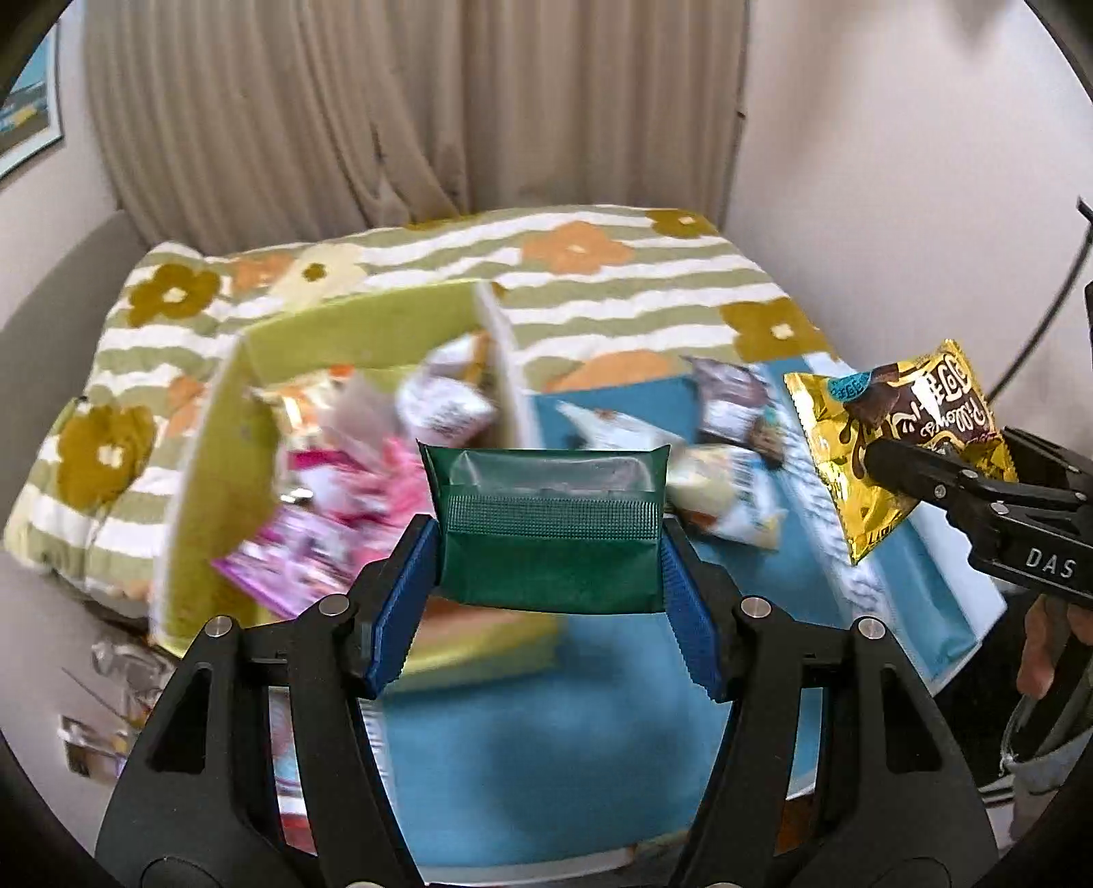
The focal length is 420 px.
For a two-finger grasp, how wide is the dark green snack packet? Roughly is fine.

A grasp on the dark green snack packet requires a jaw opening of about 6 cm.

Depth estimate for the dark green snack packet, please. Roughly is fine.

The depth of the dark green snack packet is 11 cm.

Which has the lower depth value, the green striped flower blanket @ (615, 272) or the blue box @ (561, 751)?

Between the green striped flower blanket and the blue box @ (561, 751), the one closer to the camera is the blue box.

closest to cam between the green box @ (226, 478) and the gold bag?

Comparing the green box @ (226, 478) and the gold bag, the smaller distance from the camera belongs to the gold bag.

